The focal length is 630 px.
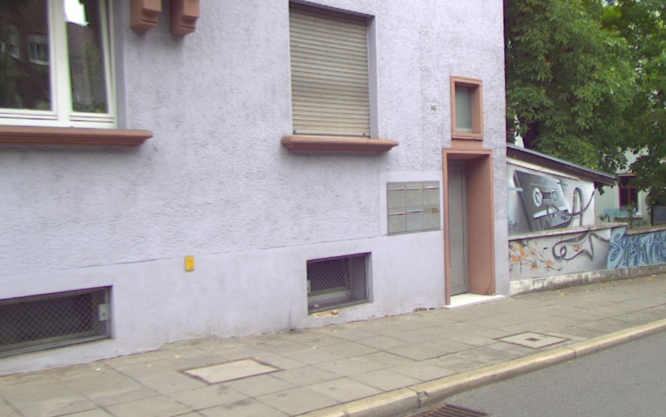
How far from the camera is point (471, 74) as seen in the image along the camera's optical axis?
9900 millimetres

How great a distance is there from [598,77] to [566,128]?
156cm

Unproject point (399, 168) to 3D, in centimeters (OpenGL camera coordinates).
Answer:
(91, 54, -886)

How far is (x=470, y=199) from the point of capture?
1055 centimetres

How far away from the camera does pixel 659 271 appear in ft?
48.0

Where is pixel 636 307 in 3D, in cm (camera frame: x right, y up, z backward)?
(448, -141, -953)

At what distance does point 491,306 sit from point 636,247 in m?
6.67

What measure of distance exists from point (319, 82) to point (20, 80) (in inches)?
214

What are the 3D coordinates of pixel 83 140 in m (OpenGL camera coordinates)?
(-2.37, 0.63, -5.94)

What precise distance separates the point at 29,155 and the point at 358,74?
4.42 meters

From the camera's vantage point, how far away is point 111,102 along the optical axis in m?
6.33

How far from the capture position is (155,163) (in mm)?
6424

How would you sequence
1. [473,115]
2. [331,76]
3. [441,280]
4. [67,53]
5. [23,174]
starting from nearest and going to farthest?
[23,174] → [67,53] → [331,76] → [441,280] → [473,115]

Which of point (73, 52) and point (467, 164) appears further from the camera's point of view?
point (467, 164)

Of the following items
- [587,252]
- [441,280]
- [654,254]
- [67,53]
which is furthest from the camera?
[654,254]

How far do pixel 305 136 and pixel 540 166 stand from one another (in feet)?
20.0

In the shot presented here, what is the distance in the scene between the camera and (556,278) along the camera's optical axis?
38.7 feet

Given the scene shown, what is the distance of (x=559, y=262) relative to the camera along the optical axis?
12.0m

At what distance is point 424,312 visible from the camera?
8.65m

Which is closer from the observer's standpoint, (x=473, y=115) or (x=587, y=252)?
(x=473, y=115)

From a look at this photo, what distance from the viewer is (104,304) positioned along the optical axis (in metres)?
6.16

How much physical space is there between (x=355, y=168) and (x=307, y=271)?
57.1 inches

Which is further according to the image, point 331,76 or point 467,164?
point 467,164
